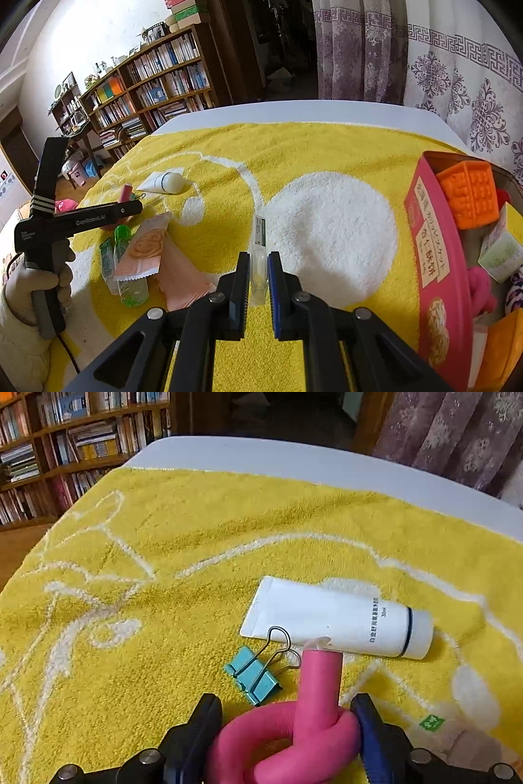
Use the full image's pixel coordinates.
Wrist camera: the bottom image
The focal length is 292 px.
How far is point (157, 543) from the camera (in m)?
0.191
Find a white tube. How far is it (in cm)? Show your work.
Position in the image: (343, 622)
Endpoints: (250, 606), (433, 637)
Apparent size = √((433 − 250)² + (637 − 606)²) = 186 px
Real size ≈ 10.2 cm
Depth = focal length × real size ÷ apparent size = 292 × 10.2 ÷ 186 = 16.0 cm
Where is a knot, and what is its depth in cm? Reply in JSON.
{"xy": [281, 760], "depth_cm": 8.8}
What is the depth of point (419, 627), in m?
0.140
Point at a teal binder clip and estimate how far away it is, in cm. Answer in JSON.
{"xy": [255, 677], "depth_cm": 13.2}
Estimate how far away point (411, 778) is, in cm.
7.0
